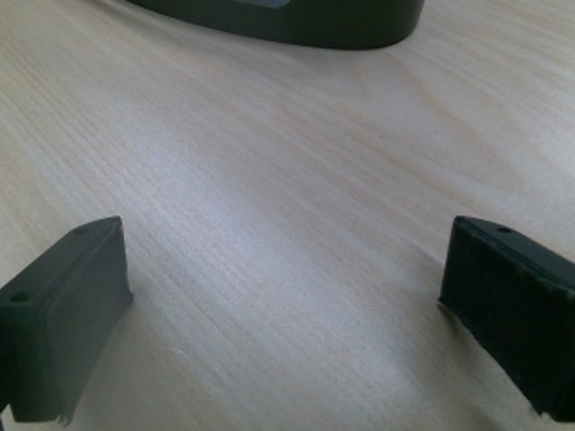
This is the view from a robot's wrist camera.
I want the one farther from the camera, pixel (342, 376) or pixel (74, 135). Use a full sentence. Ranking pixel (342, 376) and pixel (74, 135) by depth, the farther comes out as pixel (74, 135).
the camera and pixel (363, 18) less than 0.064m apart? no
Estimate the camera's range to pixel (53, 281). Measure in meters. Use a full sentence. The distance between the lens and pixel (53, 281) is 0.059m.
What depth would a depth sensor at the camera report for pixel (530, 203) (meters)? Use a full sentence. Pixel (530, 203) sits 0.123m from the camera.
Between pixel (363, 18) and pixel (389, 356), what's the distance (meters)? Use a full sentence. In the real scene, pixel (363, 18) and pixel (389, 356) are separated by 0.113m, point to point.
